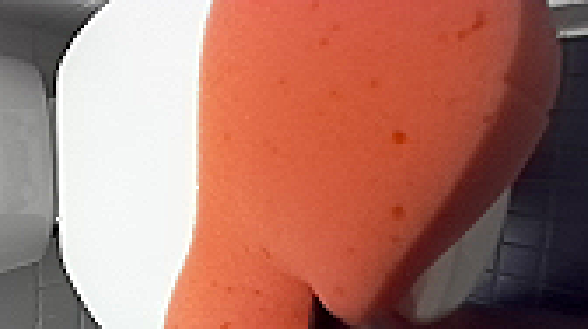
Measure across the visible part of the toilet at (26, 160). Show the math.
True size ≈ 32.5 cm
Edge pixels: (26, 64), (26, 264)
Size in pixels = 264 − 64 = 200 px
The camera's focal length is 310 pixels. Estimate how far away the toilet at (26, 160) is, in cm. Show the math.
Distance from the camera = focal length × true size ÷ size in pixels = 310 × 32.5 ÷ 200 = 50.4 cm
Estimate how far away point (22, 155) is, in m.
0.46
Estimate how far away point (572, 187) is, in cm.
47.8
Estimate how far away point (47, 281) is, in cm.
67.1
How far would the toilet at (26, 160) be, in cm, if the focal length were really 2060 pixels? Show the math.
Distance from the camera = focal length × true size ÷ size in pixels = 2060 × 32.5 ÷ 200 = 334.8 cm
